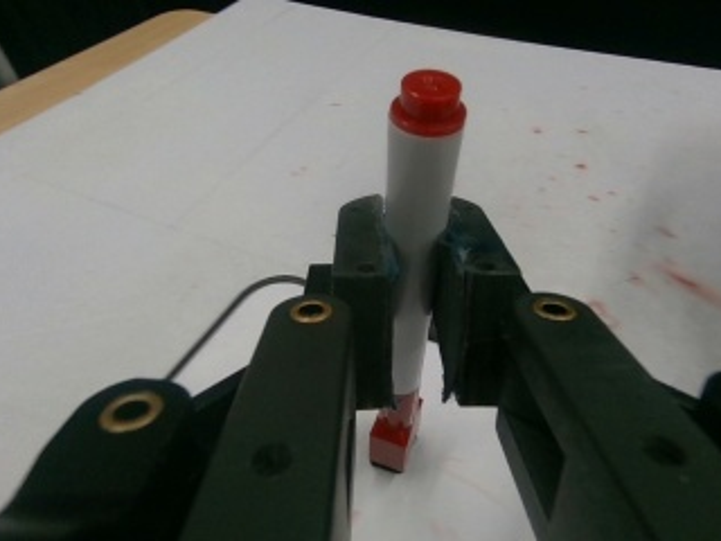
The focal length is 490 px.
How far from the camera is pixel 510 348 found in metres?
0.080

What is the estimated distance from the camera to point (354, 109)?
308 millimetres

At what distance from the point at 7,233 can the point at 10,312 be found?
0.178 feet

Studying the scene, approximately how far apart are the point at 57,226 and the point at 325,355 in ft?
0.736

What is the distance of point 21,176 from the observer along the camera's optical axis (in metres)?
0.268

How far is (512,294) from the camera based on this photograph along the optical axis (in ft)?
0.273

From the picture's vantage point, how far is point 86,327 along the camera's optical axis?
0.196m

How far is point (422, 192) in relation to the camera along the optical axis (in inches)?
3.45

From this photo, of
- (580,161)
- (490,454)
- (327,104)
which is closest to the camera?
(490,454)

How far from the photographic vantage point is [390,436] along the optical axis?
130 millimetres

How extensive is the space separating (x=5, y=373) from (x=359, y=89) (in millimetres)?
250

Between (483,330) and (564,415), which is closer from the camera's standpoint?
(564,415)

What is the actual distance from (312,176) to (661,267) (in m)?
0.172

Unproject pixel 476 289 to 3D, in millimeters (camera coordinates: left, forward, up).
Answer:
(-20, 83, -3)

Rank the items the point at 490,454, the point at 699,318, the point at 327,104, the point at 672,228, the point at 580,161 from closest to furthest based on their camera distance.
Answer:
the point at 490,454, the point at 699,318, the point at 672,228, the point at 580,161, the point at 327,104

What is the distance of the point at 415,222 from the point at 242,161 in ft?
0.664

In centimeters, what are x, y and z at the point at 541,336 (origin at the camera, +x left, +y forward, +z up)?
(-2.6, 7.0, -1.0)

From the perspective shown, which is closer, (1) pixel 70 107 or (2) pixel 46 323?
(2) pixel 46 323

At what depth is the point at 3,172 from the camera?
272mm

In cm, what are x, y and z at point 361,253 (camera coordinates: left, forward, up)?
(0.0, 8.9, 0.3)

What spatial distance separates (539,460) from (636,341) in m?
0.133

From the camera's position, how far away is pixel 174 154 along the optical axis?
0.915 feet

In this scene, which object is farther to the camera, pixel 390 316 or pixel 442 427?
pixel 442 427
